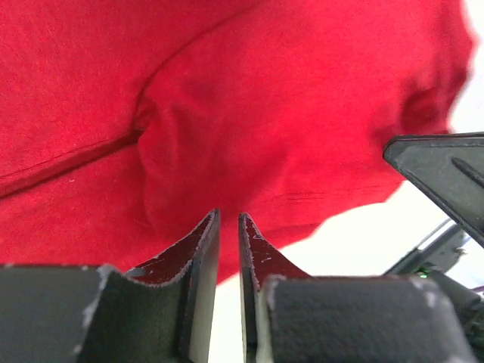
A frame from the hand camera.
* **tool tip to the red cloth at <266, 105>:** 6.5 cm.
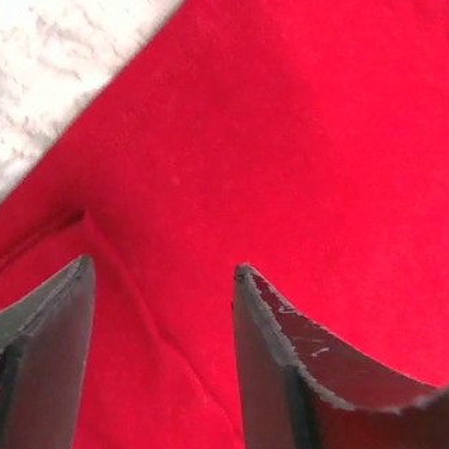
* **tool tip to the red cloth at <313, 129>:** 17.1 cm.
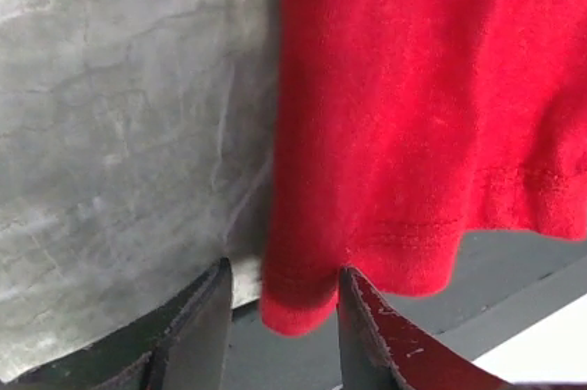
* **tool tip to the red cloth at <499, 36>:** 8.5 cm.
